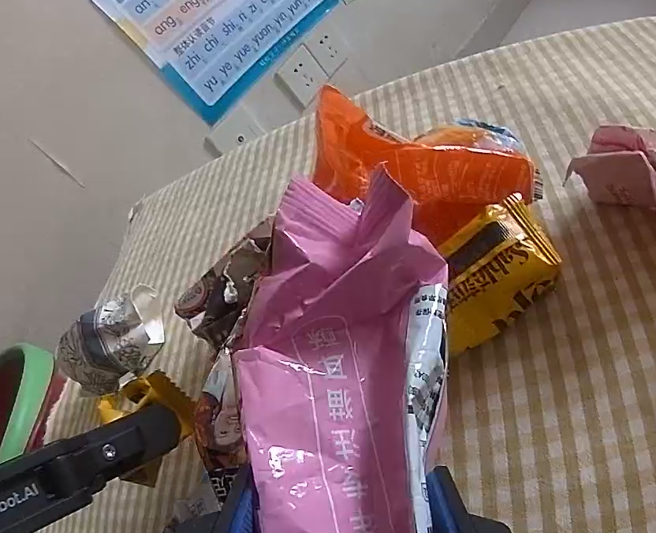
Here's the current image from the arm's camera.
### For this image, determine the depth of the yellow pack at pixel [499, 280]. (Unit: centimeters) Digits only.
16.7

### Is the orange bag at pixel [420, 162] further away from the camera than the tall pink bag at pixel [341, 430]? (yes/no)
yes

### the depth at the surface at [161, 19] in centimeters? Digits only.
62.3

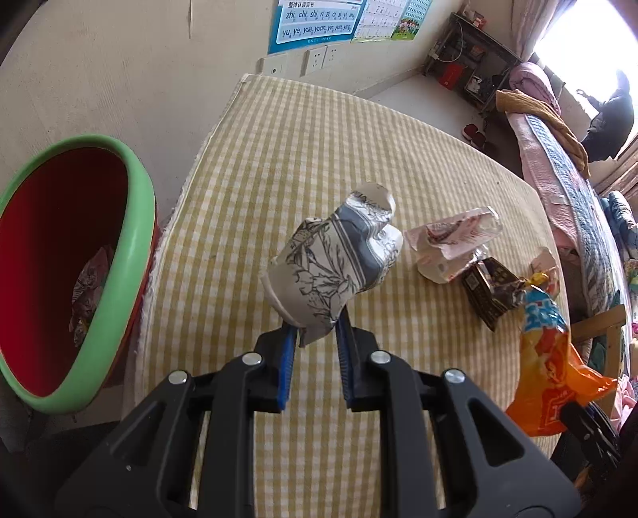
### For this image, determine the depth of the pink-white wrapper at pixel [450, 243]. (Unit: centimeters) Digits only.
16.8

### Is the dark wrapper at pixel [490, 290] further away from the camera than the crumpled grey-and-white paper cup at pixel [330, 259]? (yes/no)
yes

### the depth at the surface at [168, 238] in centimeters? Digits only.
14.6

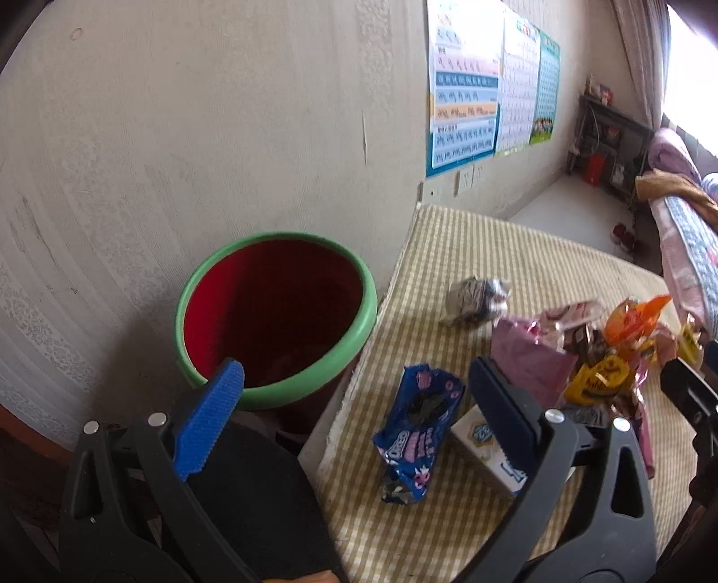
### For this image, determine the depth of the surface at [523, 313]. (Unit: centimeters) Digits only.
28.6

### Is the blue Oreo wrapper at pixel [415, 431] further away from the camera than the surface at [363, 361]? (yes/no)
no

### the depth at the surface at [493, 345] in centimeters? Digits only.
20.4

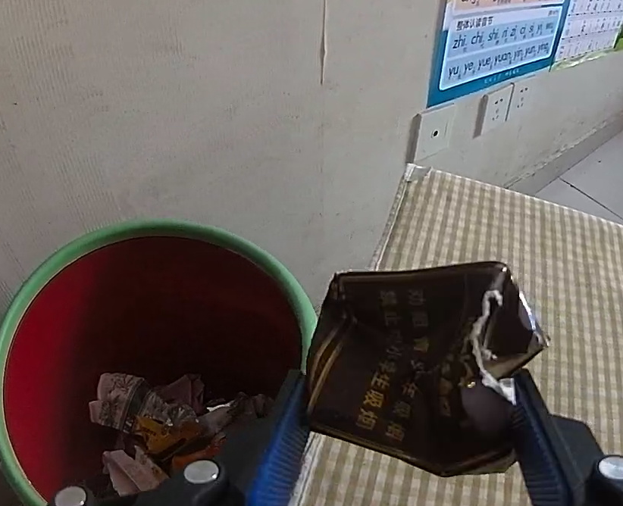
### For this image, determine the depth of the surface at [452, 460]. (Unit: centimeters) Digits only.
9.5

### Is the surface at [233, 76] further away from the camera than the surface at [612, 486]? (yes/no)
yes

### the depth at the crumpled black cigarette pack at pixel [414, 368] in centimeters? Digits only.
10.3

